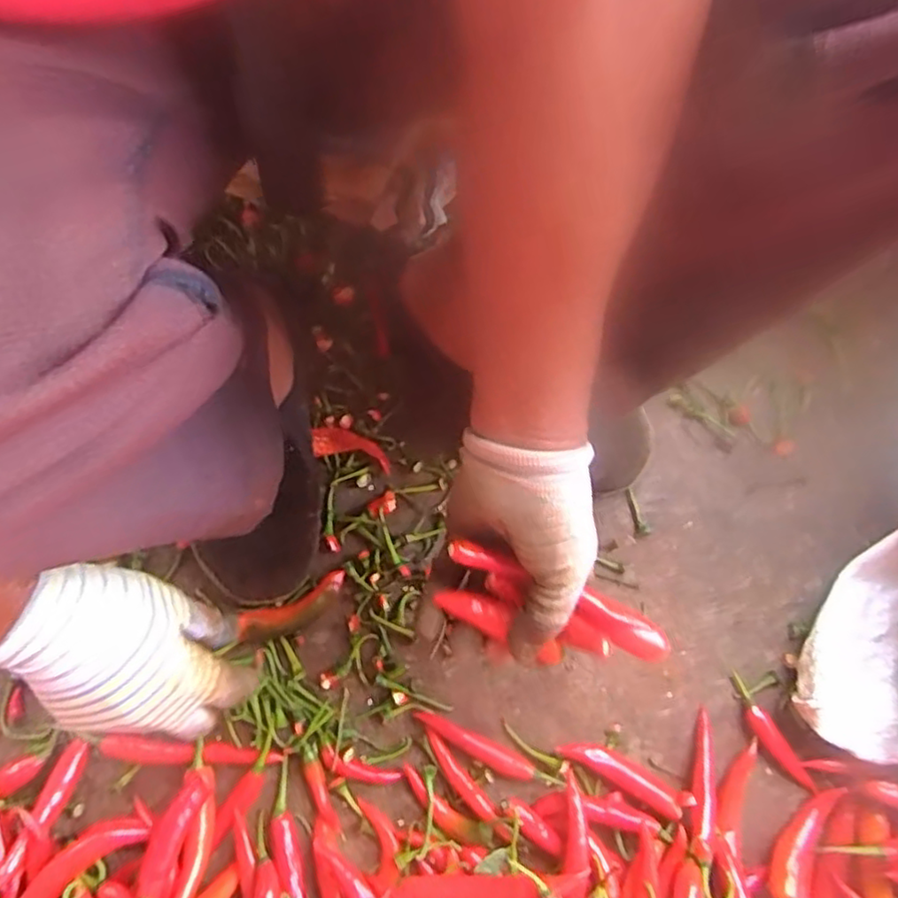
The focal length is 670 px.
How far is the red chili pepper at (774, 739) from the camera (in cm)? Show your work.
Edge pixels: (731, 676), (814, 792)
True size ≈ 10.6 cm
Apparent size = √((814 - 731)² + (792 - 676)²) = 143 px
Distance = focal length · true size / apparent size = 670 · 10.6 / 143 = 49.7 cm
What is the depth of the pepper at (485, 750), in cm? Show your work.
Edge pixels: (414, 716), (538, 778)
True size ≈ 10.0 cm
Apparent size = √((538 - 414)² + (778 - 716)²) = 139 px
Distance = focal length · true size / apparent size = 670 · 10.0 / 139 = 48.2 cm
